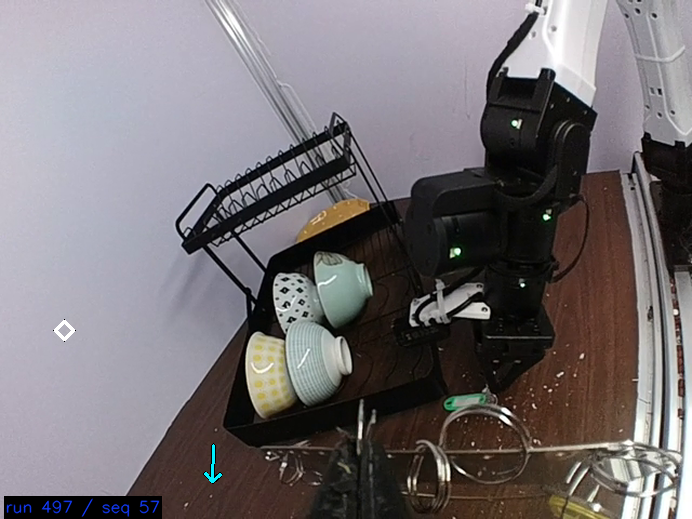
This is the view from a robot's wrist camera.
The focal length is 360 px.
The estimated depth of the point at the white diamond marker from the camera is 46.3 cm.
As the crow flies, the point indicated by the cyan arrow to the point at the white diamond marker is 34.4 cm.
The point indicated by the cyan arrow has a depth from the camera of 44.9 cm.
